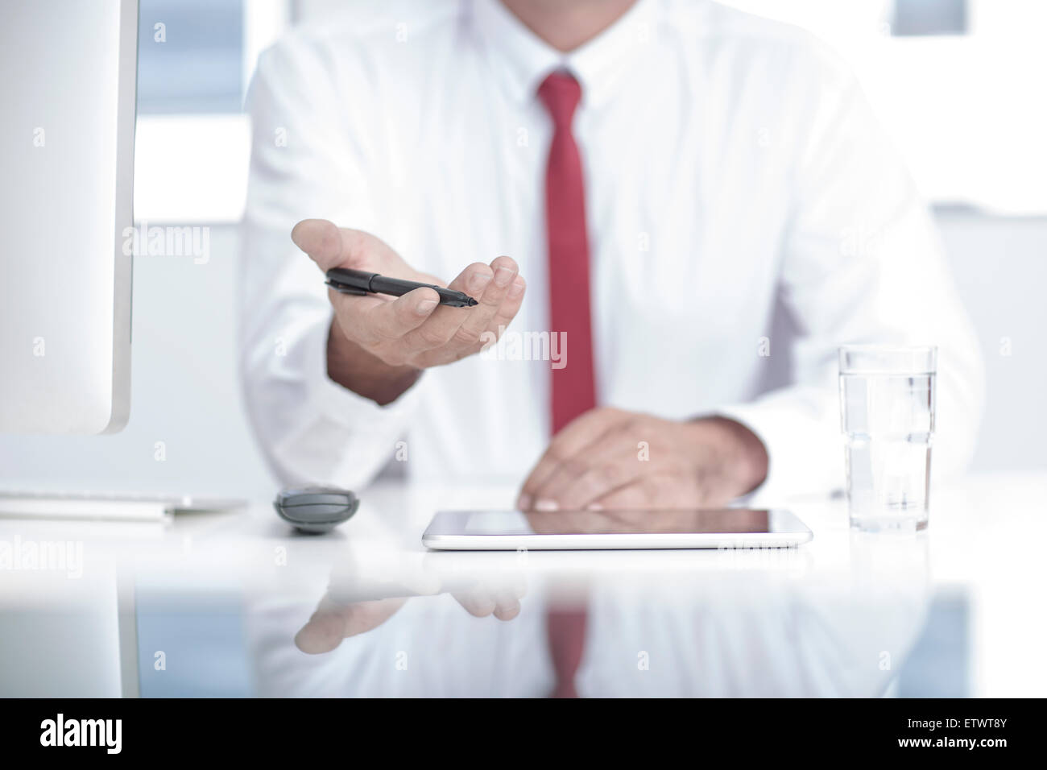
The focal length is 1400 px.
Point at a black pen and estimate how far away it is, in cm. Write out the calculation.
Pixel: (388, 286)
Opposite edges: (327, 275), (478, 303)
Apparent size = √((478 − 327)² + (303 − 275)²) = 154 px
Real size ≈ 10.1 cm
Distance from the camera = focal length × real size / apparent size = 1400 × 10.1 / 154 = 91.8 cm
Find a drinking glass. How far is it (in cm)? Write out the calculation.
Pixel: (888, 432)
Opposite edges: (886, 347), (888, 527)
Apparent size = √((888 − 886)² + (527 − 347)²) = 180 px
Real size ≈ 11.6 cm
Distance from the camera = focal length × real size / apparent size = 1400 × 11.6 / 180 = 90.2 cm
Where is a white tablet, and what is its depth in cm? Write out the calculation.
Pixel: (614, 530)
Opposite edges: (425, 530), (809, 530)
Apparent size = 809 − 425 = 384 px
Real size ≈ 23.4 cm
Distance from the camera = focal length × real size / apparent size = 1400 × 23.4 / 384 = 85.3 cm
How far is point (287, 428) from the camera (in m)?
1.27
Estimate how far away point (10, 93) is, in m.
0.88
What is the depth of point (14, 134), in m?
0.88
